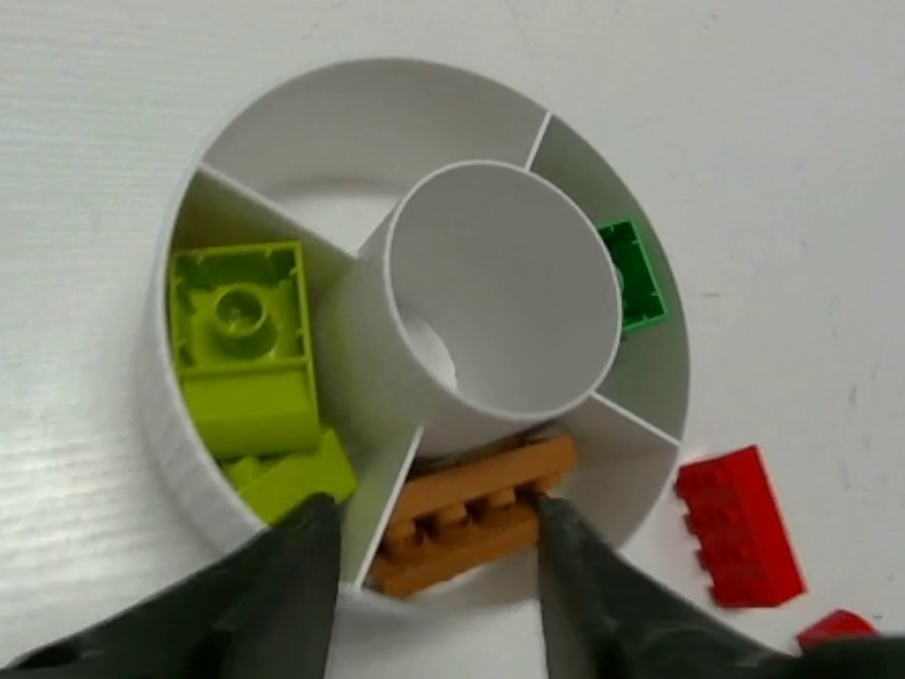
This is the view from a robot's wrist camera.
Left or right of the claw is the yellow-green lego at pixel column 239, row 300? Left, judging by the image.
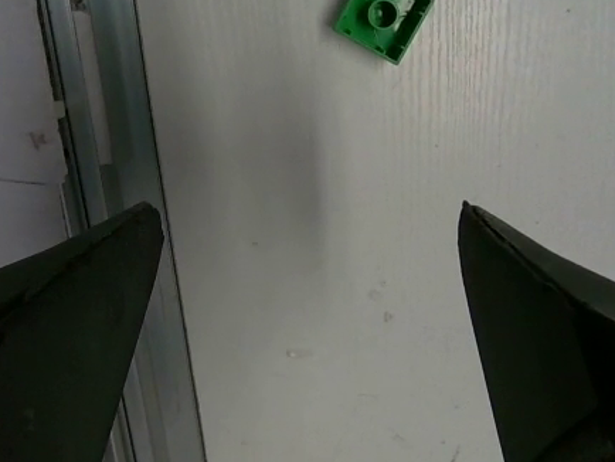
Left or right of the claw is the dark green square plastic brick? Right, judging by the image.
